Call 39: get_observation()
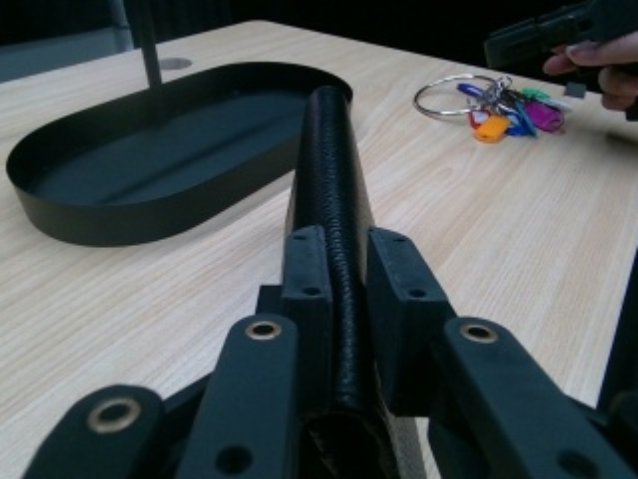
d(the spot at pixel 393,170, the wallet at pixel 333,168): 7 in
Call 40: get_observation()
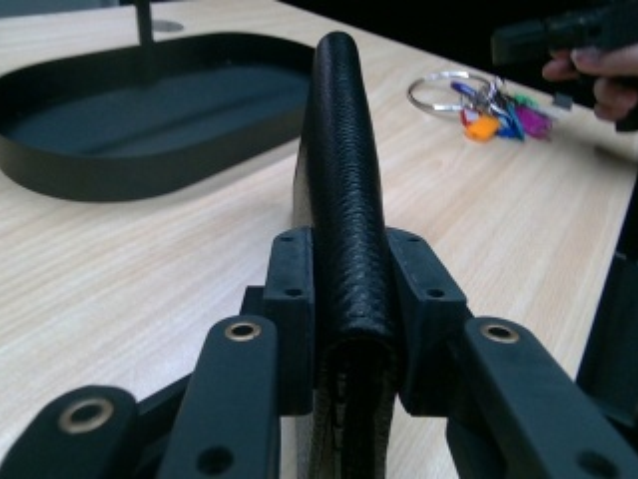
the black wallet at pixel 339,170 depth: 5 in
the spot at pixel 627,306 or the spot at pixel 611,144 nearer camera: the spot at pixel 627,306
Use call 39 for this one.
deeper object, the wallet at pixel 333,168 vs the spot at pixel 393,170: the spot at pixel 393,170
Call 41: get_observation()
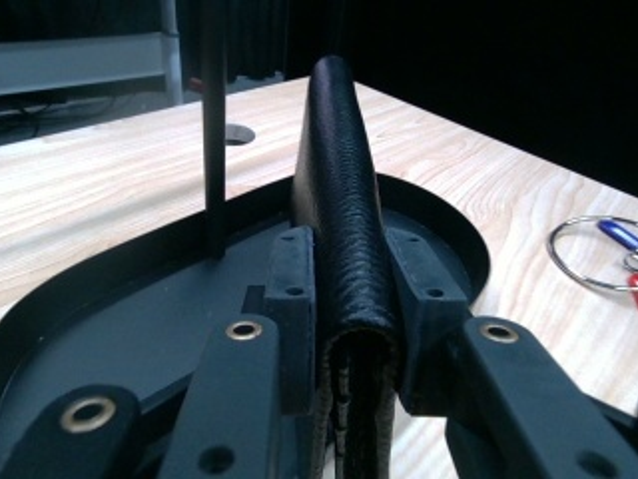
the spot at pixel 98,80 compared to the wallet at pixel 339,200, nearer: the wallet at pixel 339,200
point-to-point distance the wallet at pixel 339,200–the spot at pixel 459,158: 15 in
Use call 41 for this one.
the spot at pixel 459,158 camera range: 18 in
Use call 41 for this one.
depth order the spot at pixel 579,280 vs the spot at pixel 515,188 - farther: the spot at pixel 515,188
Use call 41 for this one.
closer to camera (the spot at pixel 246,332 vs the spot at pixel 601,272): the spot at pixel 246,332
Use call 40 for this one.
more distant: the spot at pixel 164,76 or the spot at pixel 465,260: the spot at pixel 164,76
